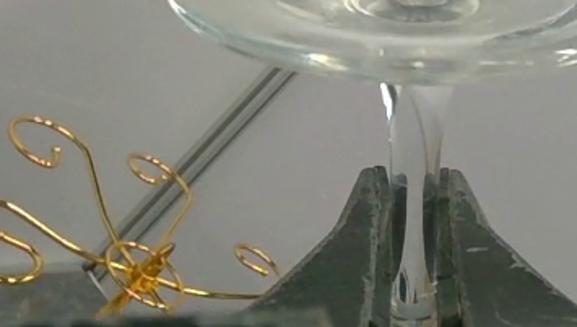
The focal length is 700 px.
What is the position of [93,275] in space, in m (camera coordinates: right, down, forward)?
(-0.257, 0.150, 1.050)

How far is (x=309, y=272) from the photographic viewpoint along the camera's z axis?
0.10 m

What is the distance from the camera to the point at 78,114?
33.02 inches

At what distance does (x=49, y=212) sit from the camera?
37.10 inches

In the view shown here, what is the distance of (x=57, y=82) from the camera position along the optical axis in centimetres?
78.0

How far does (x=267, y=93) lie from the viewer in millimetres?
996

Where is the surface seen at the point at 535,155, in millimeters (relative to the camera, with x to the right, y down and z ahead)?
(302, -8, 824)

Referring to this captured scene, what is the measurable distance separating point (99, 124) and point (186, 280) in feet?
0.89

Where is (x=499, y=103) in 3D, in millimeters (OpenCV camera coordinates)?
(266, -75, 853)

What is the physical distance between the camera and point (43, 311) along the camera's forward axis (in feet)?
3.04

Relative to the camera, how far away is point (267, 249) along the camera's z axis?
0.98 m

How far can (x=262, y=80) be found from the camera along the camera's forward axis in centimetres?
99.3

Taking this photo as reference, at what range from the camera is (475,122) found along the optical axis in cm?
86.5

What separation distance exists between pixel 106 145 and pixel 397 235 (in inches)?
33.04
